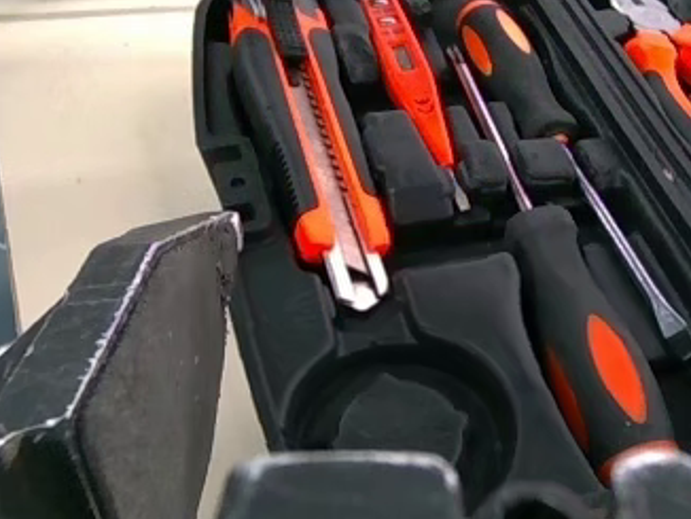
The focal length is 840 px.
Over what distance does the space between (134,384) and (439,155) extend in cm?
22.3

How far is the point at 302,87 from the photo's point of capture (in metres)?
0.29

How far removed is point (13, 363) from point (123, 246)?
0.02m

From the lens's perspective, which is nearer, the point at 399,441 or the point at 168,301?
the point at 168,301

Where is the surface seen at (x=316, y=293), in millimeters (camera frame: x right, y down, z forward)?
(-7, 9, 242)

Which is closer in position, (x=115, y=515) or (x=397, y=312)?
(x=115, y=515)

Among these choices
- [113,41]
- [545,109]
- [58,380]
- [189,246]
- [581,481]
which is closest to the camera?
[58,380]

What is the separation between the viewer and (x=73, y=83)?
342 millimetres

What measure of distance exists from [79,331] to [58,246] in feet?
0.75

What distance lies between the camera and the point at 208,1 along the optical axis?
325 mm

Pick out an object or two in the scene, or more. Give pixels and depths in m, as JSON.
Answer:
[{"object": "utility knife", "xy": [308, 147], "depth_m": 0.276}, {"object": "slim orange tester pen", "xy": [408, 73], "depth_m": 0.309}]

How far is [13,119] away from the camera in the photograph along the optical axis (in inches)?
12.85

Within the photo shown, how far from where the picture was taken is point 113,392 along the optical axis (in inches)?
2.59

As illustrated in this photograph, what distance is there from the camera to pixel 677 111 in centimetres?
28.5

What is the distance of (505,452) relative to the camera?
0.21m

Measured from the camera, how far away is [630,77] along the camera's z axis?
299 millimetres

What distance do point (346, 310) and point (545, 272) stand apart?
59mm

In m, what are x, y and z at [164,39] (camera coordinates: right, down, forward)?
(-0.075, -0.093, 0.361)
